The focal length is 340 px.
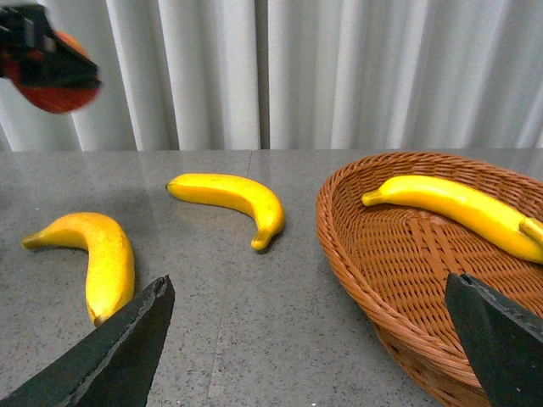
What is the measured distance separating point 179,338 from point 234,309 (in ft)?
0.17

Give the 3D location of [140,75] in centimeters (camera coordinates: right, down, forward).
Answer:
(-23.2, -23.3, 59.3)

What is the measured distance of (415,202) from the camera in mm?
403

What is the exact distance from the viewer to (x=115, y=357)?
69 mm

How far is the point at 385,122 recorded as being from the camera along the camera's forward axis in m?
0.65

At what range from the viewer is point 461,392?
0.636 feet

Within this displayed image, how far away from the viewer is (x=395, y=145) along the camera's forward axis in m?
0.66

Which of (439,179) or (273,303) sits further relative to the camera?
(439,179)

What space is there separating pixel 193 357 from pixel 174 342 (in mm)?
22

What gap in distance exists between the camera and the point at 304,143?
0.67 metres

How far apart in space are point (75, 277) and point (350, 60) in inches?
20.64

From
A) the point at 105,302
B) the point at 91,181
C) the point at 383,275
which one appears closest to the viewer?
the point at 105,302

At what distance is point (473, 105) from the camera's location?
0.62 meters

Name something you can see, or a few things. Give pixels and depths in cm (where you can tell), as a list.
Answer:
- wicker basket (356, 253)
- banana (462, 208): 37.2 cm

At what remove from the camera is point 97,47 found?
58.5 centimetres

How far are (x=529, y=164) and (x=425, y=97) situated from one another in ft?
0.70

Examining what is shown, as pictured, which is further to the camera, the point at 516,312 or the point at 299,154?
the point at 299,154

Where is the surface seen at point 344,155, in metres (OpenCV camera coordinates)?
(0.133, -0.096, 0.626)
